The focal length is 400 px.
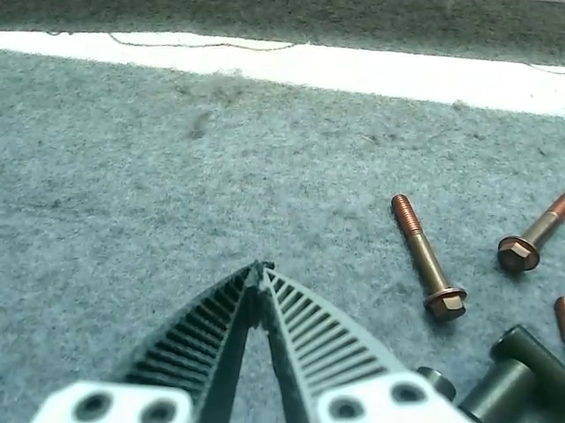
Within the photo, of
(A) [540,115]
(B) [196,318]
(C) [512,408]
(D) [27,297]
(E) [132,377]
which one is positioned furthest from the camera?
(A) [540,115]

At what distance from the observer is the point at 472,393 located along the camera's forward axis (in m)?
0.173

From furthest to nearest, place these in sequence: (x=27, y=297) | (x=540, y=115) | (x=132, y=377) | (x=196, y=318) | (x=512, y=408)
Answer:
(x=540, y=115) > (x=27, y=297) > (x=512, y=408) > (x=196, y=318) > (x=132, y=377)

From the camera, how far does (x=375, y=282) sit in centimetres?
21.0

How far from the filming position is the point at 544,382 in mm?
172

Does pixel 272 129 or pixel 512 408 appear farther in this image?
pixel 272 129

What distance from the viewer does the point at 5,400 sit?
0.172 m

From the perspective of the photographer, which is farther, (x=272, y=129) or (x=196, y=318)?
(x=272, y=129)

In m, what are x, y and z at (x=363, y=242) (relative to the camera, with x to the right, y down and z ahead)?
(0.045, 0.018, 0.224)

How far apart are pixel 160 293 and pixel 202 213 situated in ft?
0.170

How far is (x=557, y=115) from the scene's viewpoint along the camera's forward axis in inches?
11.63

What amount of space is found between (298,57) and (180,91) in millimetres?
100

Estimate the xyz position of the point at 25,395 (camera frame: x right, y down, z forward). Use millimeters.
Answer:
(-113, 81, 173)

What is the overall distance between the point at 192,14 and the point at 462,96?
0.239 meters

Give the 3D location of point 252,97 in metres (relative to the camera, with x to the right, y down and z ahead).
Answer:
(-0.023, -0.084, 0.293)

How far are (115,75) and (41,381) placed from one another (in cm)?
21.9

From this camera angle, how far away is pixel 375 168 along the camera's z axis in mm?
257

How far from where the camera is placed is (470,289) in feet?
0.692

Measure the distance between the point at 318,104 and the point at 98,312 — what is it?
0.198m

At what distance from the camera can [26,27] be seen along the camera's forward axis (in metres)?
0.335

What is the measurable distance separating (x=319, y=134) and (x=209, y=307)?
190 mm

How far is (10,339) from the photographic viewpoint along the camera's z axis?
187 millimetres

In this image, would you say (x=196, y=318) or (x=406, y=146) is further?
(x=406, y=146)
